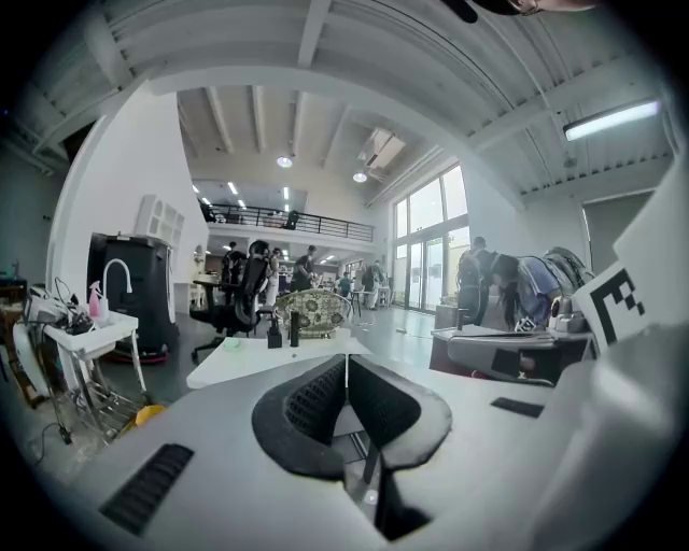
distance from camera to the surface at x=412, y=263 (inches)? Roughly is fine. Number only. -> 204
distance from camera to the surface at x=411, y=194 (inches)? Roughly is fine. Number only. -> 210
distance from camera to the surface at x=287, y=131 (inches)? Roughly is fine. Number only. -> 170
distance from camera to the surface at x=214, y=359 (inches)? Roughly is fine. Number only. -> 18
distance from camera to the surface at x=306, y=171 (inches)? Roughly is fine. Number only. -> 217
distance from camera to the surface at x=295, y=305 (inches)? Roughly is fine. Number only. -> 36
